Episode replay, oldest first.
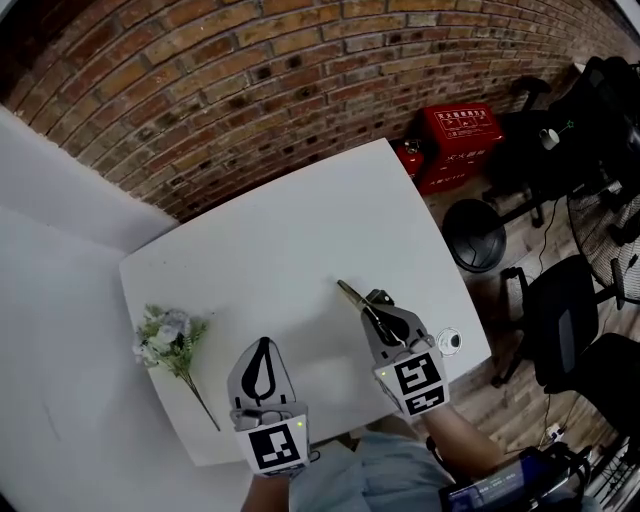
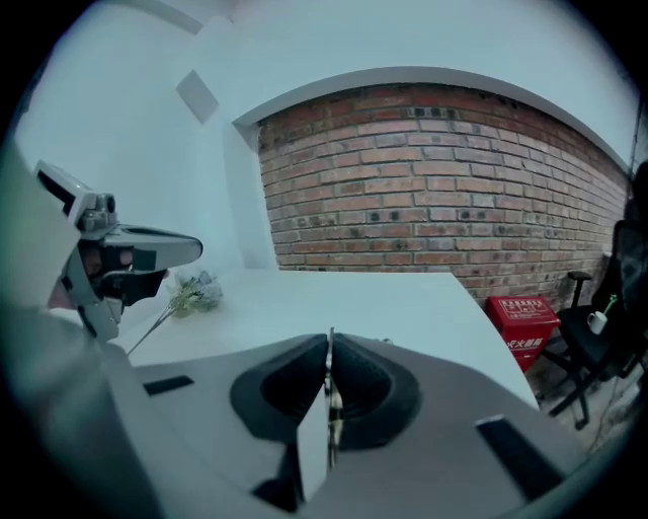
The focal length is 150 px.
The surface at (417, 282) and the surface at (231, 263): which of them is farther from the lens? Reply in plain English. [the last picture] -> For the surface at (417, 282) versus the surface at (231, 263), the deeper object is the surface at (231, 263).
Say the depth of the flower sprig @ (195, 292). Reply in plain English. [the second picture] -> The camera sees the flower sprig @ (195, 292) at a depth of 296 millimetres.
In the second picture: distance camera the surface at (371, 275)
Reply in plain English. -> The surface at (371, 275) sits 422 millimetres from the camera.
